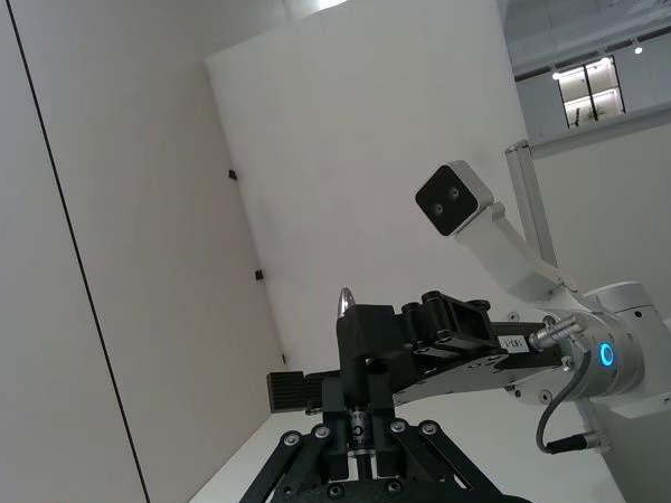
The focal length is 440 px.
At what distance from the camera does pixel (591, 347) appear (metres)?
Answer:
The camera is 0.255 m from pixel (591, 347).
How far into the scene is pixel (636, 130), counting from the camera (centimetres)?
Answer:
Roughly 64.3 cm.
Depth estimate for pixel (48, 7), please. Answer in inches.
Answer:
I'd say 20.8 in.
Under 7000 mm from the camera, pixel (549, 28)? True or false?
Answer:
True
